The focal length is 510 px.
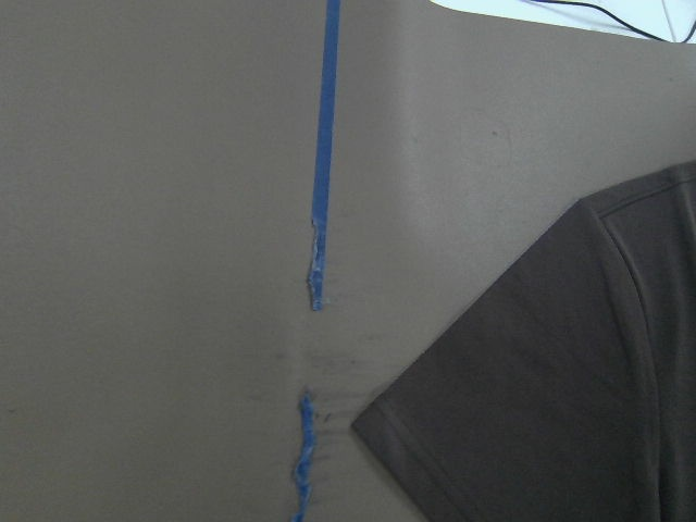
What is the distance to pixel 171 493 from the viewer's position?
247 mm

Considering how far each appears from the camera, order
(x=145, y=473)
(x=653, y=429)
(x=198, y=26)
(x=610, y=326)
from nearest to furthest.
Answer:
(x=145, y=473) → (x=653, y=429) → (x=610, y=326) → (x=198, y=26)

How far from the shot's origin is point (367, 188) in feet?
1.079

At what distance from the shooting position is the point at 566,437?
0.285 meters

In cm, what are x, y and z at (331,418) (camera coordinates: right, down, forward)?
(-0.9, 8.3, 27.1)

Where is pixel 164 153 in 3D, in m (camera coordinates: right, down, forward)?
(-0.116, -0.069, 0.318)

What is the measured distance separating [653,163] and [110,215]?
37.4 centimetres

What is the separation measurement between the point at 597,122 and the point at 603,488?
0.255m

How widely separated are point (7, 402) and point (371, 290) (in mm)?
199

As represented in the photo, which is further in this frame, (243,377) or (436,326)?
(436,326)

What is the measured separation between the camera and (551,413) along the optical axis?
0.289 meters

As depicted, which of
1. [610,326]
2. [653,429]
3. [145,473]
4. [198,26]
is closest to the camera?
[145,473]

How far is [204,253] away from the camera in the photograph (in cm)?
29.7

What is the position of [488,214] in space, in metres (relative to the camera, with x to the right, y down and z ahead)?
(0.093, -0.033, 0.334)

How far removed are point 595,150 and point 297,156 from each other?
21.7 centimetres

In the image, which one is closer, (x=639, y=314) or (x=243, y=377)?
(x=243, y=377)

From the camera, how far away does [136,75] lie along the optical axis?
0.338 metres

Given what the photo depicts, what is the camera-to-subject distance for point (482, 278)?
316 millimetres

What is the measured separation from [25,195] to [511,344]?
300mm

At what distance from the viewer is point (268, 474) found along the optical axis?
25.6 cm

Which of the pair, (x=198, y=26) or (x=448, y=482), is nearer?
(x=448, y=482)

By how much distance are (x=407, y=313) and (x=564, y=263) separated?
113 millimetres

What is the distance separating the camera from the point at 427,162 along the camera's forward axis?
0.343 m
